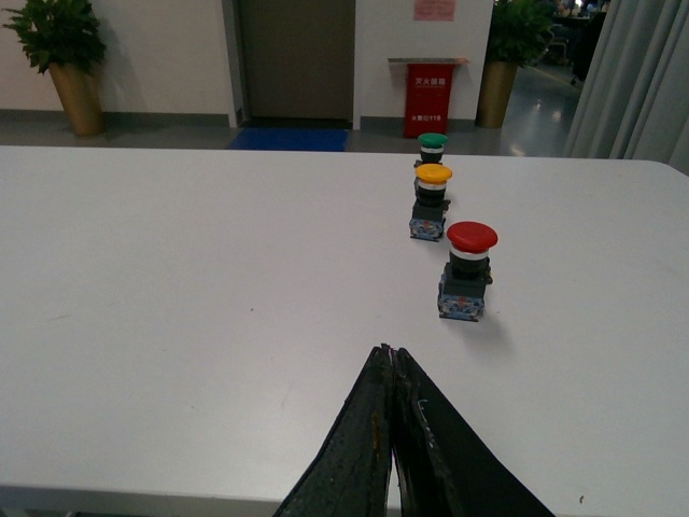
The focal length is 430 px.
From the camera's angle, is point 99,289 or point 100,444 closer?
point 100,444

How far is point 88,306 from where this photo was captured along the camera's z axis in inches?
14.46

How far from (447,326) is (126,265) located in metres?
0.313

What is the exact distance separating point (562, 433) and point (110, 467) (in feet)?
0.890

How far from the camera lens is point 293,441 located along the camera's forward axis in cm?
25.8

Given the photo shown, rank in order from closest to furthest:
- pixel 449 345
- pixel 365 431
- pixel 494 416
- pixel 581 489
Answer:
pixel 365 431, pixel 581 489, pixel 494 416, pixel 449 345

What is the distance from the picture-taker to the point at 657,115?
41.16 inches

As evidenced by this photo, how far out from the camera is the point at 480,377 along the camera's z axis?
303 millimetres

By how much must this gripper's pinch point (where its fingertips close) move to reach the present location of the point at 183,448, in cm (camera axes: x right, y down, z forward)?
(-10.4, 8.8, 15.4)

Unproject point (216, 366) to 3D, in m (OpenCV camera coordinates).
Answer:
(-0.093, 0.074, 0.309)

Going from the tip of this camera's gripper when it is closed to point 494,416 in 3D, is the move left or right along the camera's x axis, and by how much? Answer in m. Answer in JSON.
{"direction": "right", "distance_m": 0.089}

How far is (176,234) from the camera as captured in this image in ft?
1.571

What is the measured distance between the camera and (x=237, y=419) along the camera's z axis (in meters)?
0.271

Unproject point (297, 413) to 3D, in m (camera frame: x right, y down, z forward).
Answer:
(-0.031, 0.096, 0.275)

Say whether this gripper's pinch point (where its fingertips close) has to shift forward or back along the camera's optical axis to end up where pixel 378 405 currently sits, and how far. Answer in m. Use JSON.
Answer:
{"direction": "back", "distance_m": 0.023}

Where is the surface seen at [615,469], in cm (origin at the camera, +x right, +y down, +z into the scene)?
(15.6, 11.9, 24.5)

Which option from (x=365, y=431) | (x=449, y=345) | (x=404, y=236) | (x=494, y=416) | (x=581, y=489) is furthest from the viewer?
(x=404, y=236)

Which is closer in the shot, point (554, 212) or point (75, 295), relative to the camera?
point (75, 295)

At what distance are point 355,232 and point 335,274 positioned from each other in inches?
3.45

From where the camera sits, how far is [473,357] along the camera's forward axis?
31.9 cm

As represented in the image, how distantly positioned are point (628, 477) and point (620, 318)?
159mm

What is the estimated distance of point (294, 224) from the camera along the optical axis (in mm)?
499

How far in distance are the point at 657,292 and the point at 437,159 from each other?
0.280 metres

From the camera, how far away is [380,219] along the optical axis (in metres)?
0.509

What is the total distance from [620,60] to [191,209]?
1.243m

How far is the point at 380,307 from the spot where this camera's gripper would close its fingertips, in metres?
0.268

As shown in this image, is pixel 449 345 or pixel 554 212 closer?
pixel 449 345
